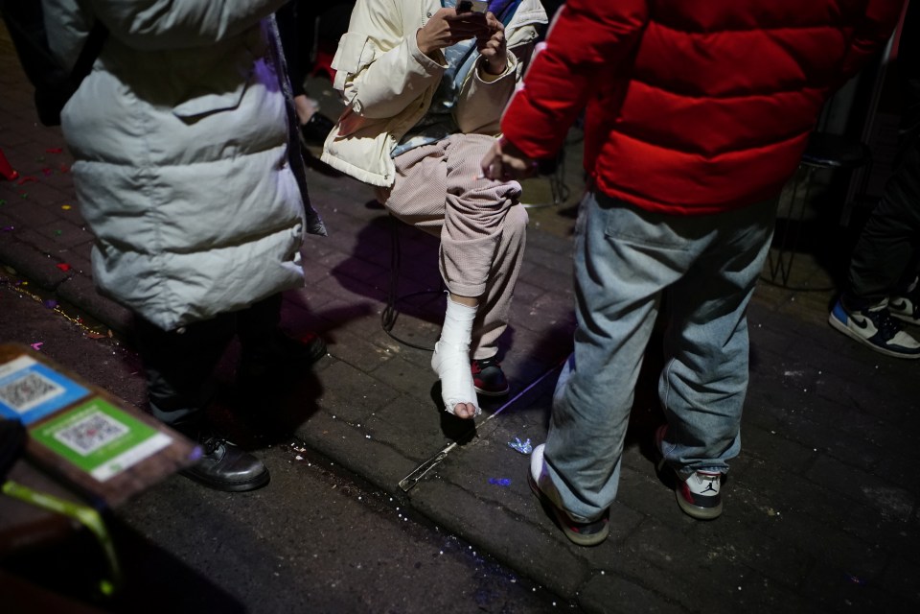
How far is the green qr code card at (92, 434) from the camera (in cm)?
147.7
